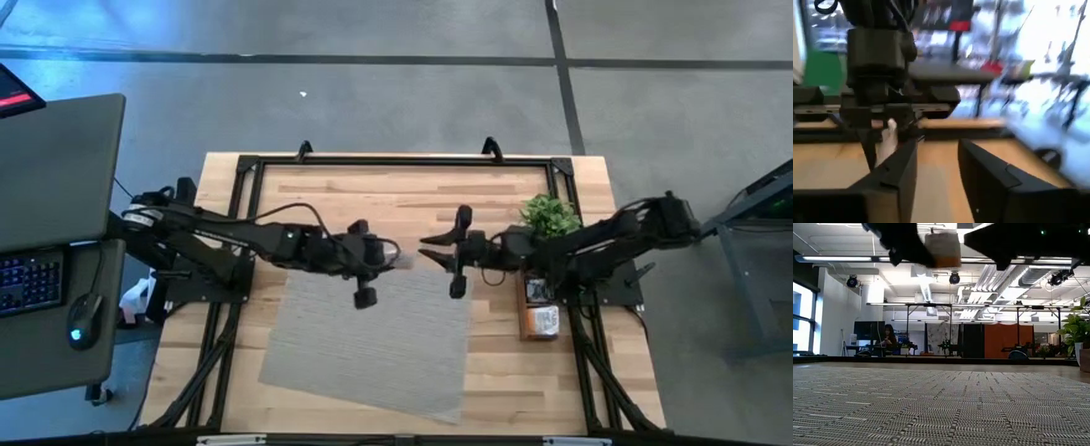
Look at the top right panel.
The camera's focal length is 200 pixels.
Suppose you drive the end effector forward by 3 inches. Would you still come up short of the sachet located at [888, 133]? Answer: yes
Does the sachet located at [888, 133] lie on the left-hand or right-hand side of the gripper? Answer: left
